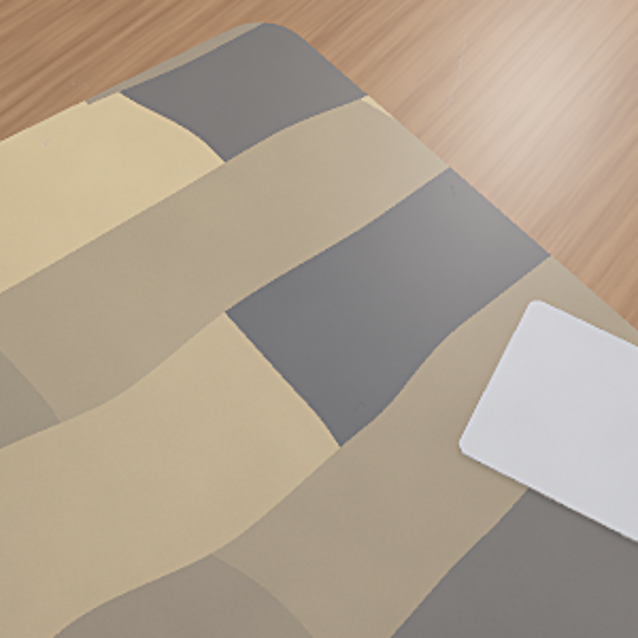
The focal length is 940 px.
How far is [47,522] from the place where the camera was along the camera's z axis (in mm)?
219

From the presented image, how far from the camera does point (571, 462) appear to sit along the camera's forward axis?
235 mm

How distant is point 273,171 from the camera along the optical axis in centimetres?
28.2

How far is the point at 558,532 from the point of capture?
0.741ft

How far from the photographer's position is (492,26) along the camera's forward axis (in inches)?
12.94

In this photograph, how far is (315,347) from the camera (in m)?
0.25

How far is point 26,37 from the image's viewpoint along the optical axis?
0.31 m

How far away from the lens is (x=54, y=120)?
0.939 ft

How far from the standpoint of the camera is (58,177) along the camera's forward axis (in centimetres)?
27.4

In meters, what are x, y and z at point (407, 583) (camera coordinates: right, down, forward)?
(0.021, 0.061, 0.217)

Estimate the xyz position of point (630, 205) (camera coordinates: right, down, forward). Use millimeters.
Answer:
(97, -35, 289)
